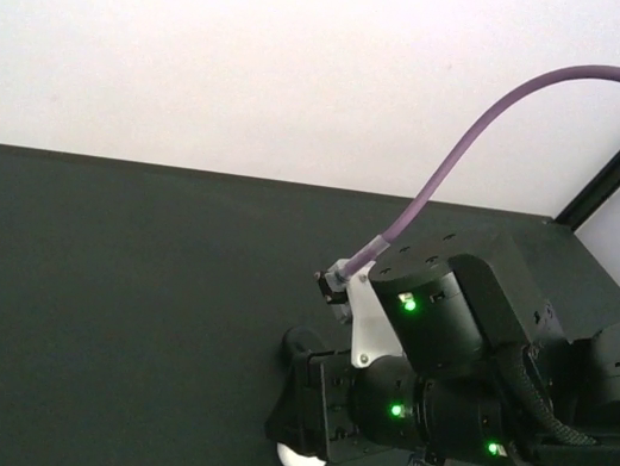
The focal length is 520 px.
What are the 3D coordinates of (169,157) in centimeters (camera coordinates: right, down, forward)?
(-17.4, -9.3, 62.7)

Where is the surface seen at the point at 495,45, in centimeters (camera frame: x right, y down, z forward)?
(22.3, -22.6, 64.6)

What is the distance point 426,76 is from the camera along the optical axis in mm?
649

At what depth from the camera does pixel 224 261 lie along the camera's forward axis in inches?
20.87

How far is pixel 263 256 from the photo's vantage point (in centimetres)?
55.9

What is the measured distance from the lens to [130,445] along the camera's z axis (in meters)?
0.361

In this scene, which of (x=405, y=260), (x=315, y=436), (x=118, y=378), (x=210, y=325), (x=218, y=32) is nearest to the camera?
(x=405, y=260)

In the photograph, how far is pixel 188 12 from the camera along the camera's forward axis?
0.509 meters

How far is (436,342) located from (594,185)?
767 mm

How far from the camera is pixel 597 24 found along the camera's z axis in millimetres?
667

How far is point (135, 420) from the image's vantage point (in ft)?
1.228

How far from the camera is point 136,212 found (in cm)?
53.2

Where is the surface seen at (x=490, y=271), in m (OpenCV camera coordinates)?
(0.080, 0.017, 0.239)

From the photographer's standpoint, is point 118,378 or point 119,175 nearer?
point 118,378

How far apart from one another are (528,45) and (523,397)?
548mm

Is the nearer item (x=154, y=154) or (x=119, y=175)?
(x=119, y=175)

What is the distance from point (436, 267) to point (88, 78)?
0.441 m

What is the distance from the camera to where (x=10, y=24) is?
18.33 inches

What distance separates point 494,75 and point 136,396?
569mm

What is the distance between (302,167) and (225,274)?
23.5 centimetres

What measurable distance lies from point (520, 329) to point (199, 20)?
432 mm

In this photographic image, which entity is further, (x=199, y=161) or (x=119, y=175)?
(x=199, y=161)

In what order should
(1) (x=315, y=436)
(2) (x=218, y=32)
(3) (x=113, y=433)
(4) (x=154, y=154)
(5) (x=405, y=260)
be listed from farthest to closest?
(4) (x=154, y=154)
(2) (x=218, y=32)
(3) (x=113, y=433)
(1) (x=315, y=436)
(5) (x=405, y=260)
